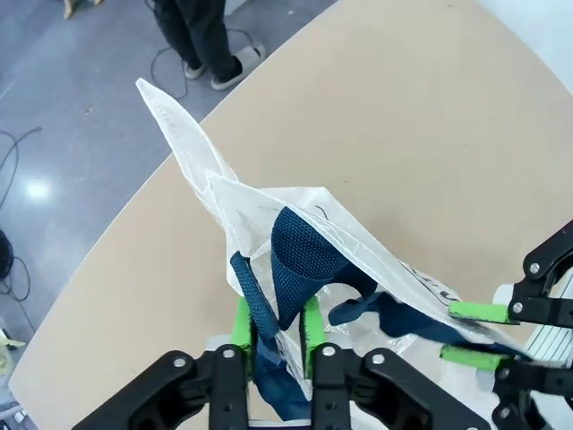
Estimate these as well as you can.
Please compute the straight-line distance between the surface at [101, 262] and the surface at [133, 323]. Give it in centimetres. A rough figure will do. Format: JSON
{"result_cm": 10}
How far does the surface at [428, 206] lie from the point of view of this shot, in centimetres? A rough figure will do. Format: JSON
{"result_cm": 40}
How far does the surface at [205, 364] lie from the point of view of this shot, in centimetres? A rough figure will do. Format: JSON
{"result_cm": 10}
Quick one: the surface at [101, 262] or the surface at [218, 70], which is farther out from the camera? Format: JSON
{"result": "surface at [218, 70]"}
